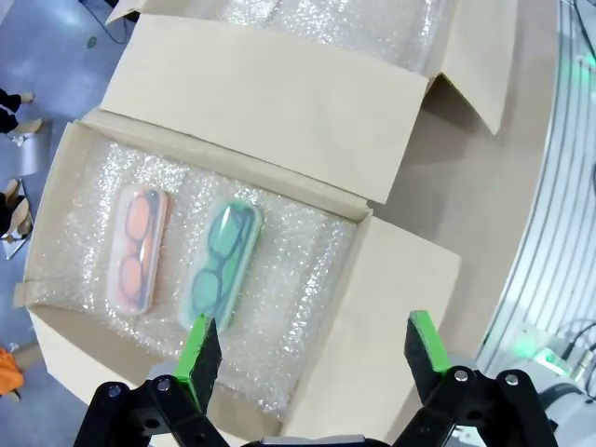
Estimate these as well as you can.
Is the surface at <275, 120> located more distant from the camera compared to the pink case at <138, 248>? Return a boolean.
false
